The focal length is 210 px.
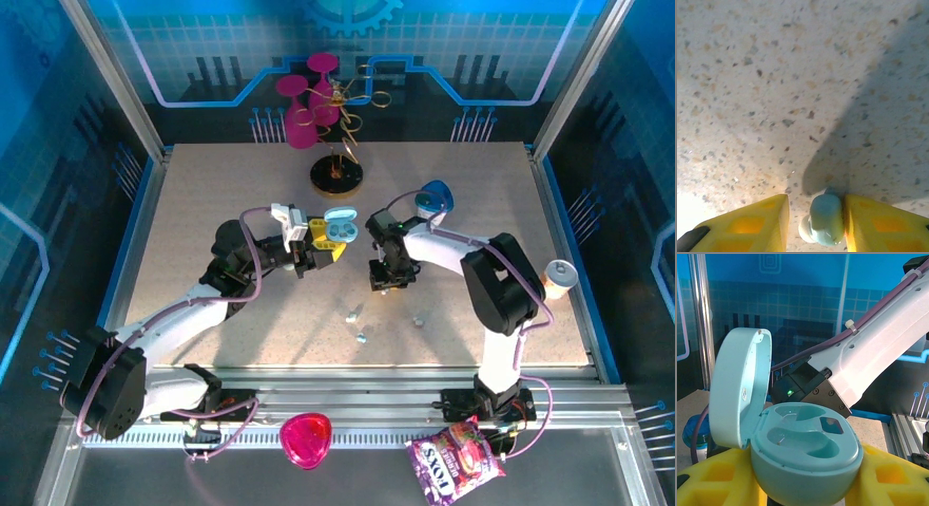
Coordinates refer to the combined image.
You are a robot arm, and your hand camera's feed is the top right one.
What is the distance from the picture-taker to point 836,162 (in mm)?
84

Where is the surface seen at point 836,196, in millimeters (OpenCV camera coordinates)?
(15, 31, 91)

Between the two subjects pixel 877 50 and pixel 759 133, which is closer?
pixel 877 50

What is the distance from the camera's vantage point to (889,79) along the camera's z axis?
6.7 cm

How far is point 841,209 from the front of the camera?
8.7 centimetres

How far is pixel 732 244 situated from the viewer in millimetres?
59

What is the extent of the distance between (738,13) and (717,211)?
9.6cm

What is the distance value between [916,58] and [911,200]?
58mm

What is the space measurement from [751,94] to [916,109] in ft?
0.197

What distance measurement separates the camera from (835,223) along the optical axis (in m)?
0.083

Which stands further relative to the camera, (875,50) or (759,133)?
(759,133)

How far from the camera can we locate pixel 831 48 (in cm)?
6.7

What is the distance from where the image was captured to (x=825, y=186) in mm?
90

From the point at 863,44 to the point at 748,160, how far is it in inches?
2.61

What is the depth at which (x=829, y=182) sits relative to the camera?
0.089m

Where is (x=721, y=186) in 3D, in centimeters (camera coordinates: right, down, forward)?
(-4.0, 3.0, 10.2)

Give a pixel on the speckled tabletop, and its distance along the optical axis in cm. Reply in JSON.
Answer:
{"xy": [749, 79], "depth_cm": 7.7}
